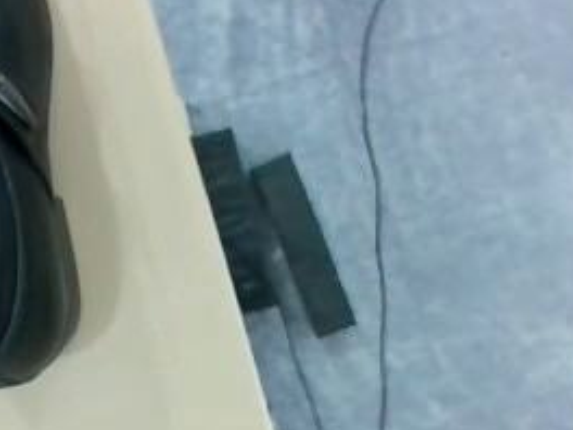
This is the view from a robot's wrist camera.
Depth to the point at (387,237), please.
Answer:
Approx. 125.4 cm.
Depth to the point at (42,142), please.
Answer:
Approx. 32.1 cm.
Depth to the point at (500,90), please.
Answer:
Approx. 125.4 cm.
